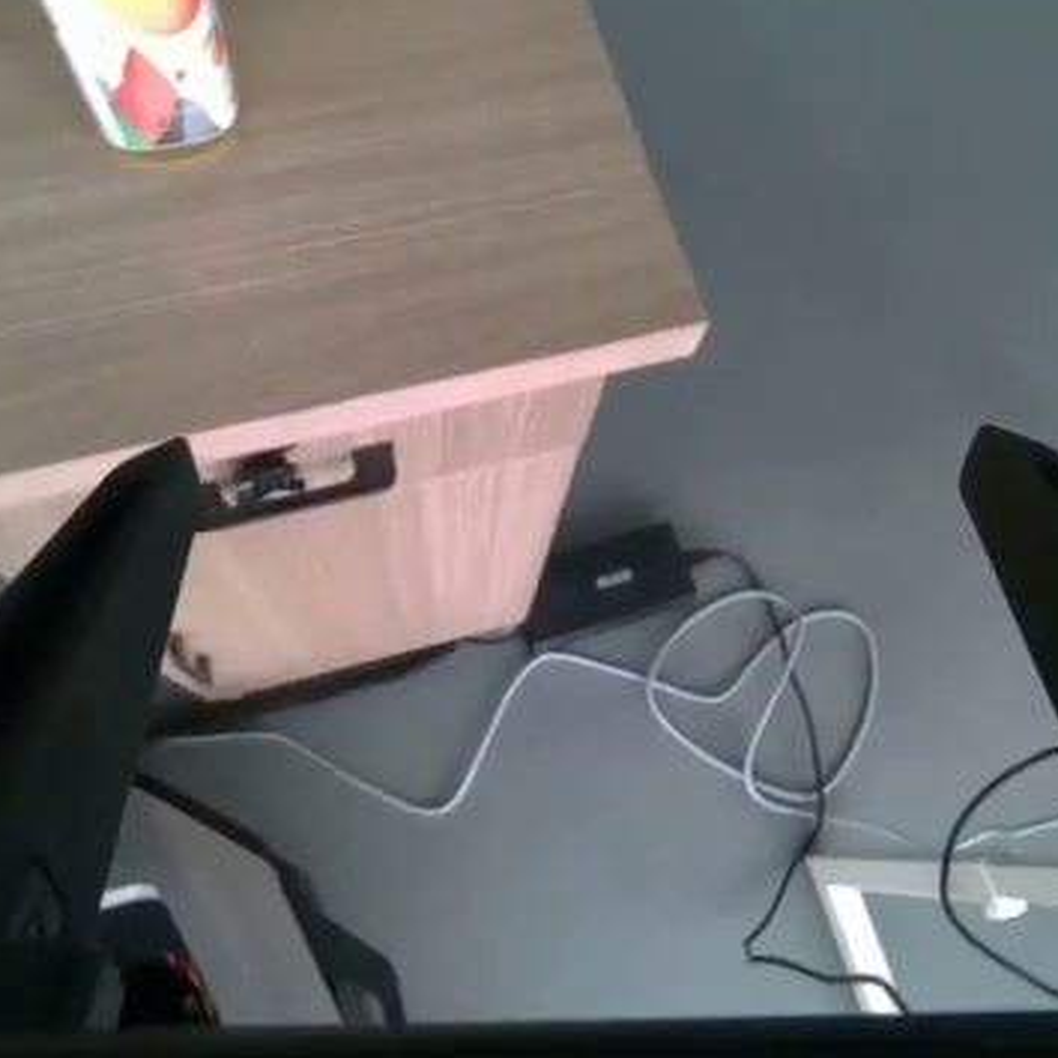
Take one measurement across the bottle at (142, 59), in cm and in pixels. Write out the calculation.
Actual size: about 6.2 cm
Edge pixels: (73, 73), (226, 42)
Size in the image = sqrt((226 - 73)^2 + (73 - 42)^2) = 156 px
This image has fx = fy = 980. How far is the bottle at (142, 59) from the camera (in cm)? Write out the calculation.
Distance = focal length * actual size / size in the image = 980 * 6.2 / 156 = 38.9 cm
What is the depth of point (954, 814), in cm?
109.3
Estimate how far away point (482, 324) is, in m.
0.437
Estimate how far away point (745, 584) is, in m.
1.159
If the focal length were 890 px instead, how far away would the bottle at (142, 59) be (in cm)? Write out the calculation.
Distance = focal length * actual size / size in the image = 890 * 6.2 / 156 = 35.4 cm
